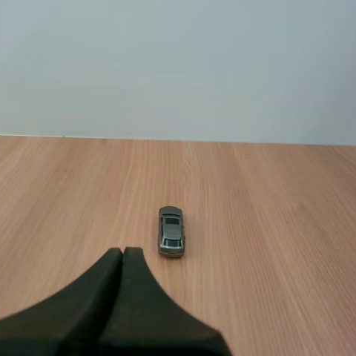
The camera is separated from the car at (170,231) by 28.3 cm.
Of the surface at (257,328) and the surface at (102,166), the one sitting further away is the surface at (102,166).
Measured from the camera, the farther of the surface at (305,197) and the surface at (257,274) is the surface at (305,197).
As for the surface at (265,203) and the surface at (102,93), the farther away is the surface at (102,93).
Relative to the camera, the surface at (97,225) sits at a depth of 31.1 cm.
